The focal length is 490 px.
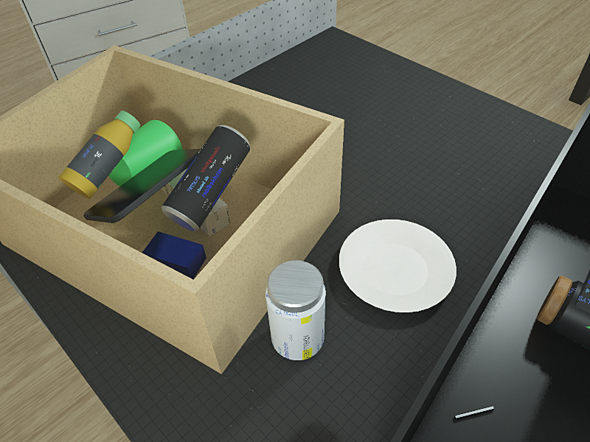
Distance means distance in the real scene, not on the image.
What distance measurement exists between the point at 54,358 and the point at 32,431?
236 mm

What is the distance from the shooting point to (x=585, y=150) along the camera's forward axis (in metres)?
0.701

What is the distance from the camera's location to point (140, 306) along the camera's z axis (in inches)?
22.37

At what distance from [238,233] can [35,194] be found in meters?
0.401

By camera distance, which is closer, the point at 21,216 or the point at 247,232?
the point at 247,232

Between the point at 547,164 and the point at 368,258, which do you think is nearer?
the point at 368,258

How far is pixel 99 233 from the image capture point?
0.504 metres

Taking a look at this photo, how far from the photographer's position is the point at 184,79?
2.336ft

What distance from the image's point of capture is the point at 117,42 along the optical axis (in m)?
1.996

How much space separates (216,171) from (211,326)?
0.644 feet

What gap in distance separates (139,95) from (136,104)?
2.8 cm

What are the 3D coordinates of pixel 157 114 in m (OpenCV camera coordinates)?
(-0.226, -0.175, 0.807)

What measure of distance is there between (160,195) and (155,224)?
0.061m

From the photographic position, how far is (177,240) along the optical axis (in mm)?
674

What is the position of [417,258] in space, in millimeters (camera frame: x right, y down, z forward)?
(168, 52, 677)

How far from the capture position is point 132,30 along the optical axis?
1.996m

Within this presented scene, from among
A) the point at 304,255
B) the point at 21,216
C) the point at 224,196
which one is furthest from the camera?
the point at 224,196

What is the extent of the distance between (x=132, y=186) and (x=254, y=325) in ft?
0.766

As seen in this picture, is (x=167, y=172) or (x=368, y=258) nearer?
(x=167, y=172)

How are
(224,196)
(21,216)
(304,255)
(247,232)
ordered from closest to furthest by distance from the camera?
1. (247,232)
2. (21,216)
3. (304,255)
4. (224,196)

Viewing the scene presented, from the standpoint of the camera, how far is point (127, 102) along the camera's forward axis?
816mm

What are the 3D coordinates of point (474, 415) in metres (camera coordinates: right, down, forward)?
(0.195, 0.212, 0.534)

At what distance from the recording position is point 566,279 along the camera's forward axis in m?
0.576
